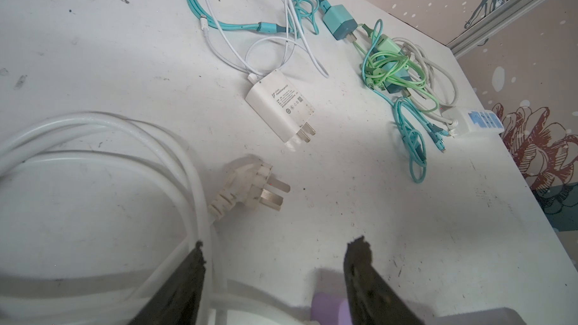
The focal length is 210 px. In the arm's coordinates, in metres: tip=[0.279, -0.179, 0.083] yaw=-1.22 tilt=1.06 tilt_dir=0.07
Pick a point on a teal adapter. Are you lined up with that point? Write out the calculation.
Teal adapter: pixel (338, 19)
Going straight down, the gripper lands at: (223, 261)
Error right in the image ≈ 0.143 m
Error up in the image ≈ 0.315 m
Image right, in the arm's axes = (cos(yaw), sin(yaw)) = (cos(-1.22), sin(-1.22)) = (0.344, -0.939)
Image up, in the arm's axes = (-sin(yaw), cos(yaw)) = (0.939, 0.344)
Move = error right × image right + error up × image up = 0.143 × (0.344, -0.939) + 0.315 × (0.939, 0.344) = (0.345, -0.026) m
New position = tip + move = (0.279, -0.179) + (0.345, -0.026) = (0.624, -0.205) m
Length of the move = √(0.345² + (-0.026)²) = 0.346 m
Lined up (within 0.02 m)? 0.346 ≥ 0.02, so no
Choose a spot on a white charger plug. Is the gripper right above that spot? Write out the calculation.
White charger plug: pixel (275, 99)
Going straight down, the gripper lands at: (223, 261)
Error right in the image ≈ 0.028 m
Error up in the image ≈ 0.127 m
Image right, in the arm's axes = (cos(yaw), sin(yaw)) = (cos(-1.22), sin(-1.22)) = (0.344, -0.939)
Image up, in the arm's axes = (-sin(yaw), cos(yaw)) = (0.939, 0.344)
Move = error right × image right + error up × image up = 0.028 × (0.344, -0.939) + 0.127 × (0.939, 0.344) = (0.129, 0.017) m
New position = tip + move = (0.279, -0.179) + (0.129, 0.017) = (0.408, -0.162) m
Length of the move = √(0.129² + 0.017²) = 0.130 m
Lined up (within 0.02 m)? 0.130 ≥ 0.02, so no
